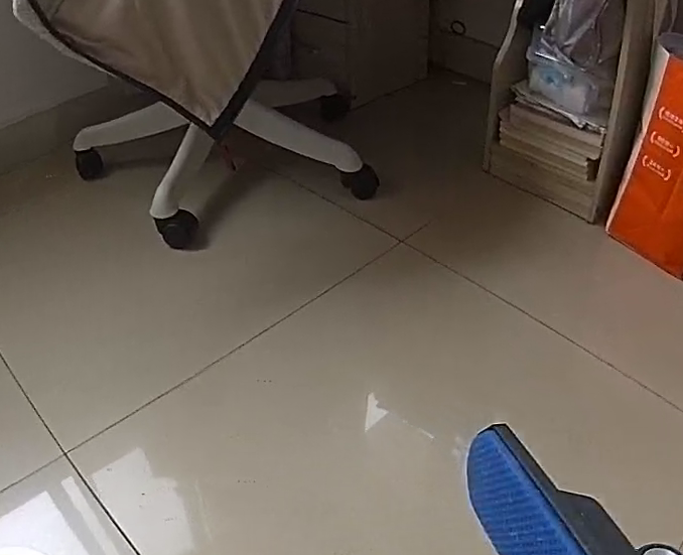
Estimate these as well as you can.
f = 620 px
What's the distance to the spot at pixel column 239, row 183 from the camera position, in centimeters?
Around 110.4 centimeters.
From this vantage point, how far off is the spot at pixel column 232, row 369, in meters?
Roughly 0.772 meters from the viewpoint.
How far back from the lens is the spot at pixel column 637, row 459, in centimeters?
About 67.2 centimeters from the camera.
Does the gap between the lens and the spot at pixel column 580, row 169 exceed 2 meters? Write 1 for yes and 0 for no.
0
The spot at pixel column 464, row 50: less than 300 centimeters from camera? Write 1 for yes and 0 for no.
1
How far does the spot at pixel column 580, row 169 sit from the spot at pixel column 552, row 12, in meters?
It comes to 0.268 meters.
